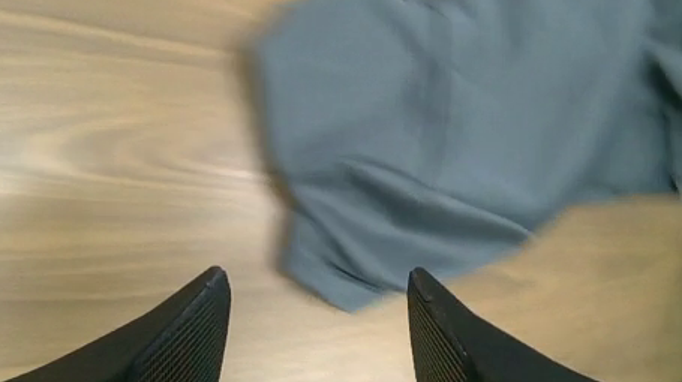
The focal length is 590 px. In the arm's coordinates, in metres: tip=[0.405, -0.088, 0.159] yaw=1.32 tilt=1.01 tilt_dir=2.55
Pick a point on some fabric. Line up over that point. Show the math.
Fabric: at (570, 72)
Spot straight below the gripper: (184, 260)
Gap right in the picture ≈ 0.211 m
Gap up in the picture ≈ 0.106 m
Picture right, in the arm's axes = (cos(yaw), sin(yaw)) = (cos(1.32), sin(1.32)) = (0.248, 0.969)
Picture up, in the arm's axes = (-sin(yaw), cos(yaw)) = (-0.969, 0.248)
Move = gap right · picture right + gap up · picture up = 0.211 · (0.248, 0.969) + 0.106 · (-0.969, 0.248) = (-0.050, 0.231) m
Target = tip + move = (0.405, -0.088) + (-0.050, 0.231) = (0.355, 0.143) m
Distance to move = √((-0.050)² + 0.231²) = 0.236 m
Lined up before moving (within 0.02 m)? 0.236 ≥ 0.02, so no
